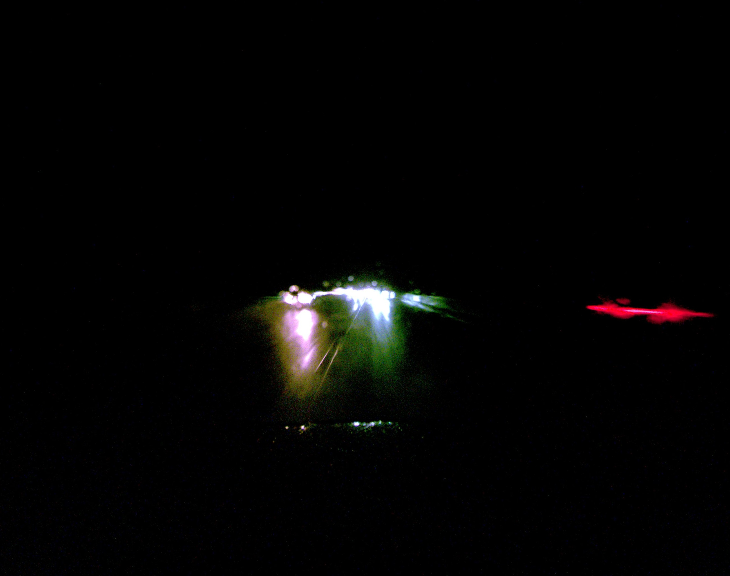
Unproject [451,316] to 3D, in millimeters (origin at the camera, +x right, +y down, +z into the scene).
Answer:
(4196, 1264, 12683)

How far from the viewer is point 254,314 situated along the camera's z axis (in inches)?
727

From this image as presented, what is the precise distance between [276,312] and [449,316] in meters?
13.0

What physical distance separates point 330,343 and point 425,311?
34.5 ft

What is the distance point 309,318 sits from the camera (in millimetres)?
14964

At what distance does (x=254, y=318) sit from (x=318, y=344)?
31.9 ft

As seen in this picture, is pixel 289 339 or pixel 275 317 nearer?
pixel 289 339

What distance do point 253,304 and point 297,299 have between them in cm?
572

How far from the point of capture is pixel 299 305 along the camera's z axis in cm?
2360

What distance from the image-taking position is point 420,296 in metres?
22.0

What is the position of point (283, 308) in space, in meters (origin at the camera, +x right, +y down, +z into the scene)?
(-7.58, 1.64, 23.38)

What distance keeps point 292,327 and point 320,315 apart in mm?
4672

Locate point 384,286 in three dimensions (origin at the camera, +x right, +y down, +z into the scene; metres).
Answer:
(0.26, -0.06, 3.75)

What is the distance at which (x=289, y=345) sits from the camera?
784 cm

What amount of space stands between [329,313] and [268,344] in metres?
9.82

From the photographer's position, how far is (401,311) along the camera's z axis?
1759cm

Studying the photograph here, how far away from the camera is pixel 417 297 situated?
2322cm

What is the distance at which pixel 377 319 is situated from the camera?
1334 centimetres

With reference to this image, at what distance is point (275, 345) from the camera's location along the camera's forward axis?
7.93m
